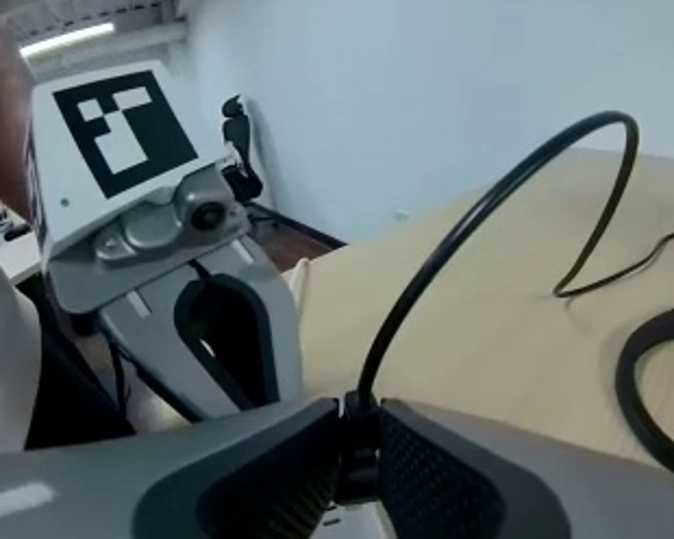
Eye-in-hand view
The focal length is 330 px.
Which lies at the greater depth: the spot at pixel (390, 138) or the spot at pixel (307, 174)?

The spot at pixel (307, 174).

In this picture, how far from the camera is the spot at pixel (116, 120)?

Roughly 4.7 inches.

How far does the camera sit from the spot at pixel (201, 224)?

Roughly 5.8 inches.

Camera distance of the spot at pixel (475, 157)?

Roughly 39.6 inches.

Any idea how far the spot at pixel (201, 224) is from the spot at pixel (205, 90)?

Roughly 171.3 inches.

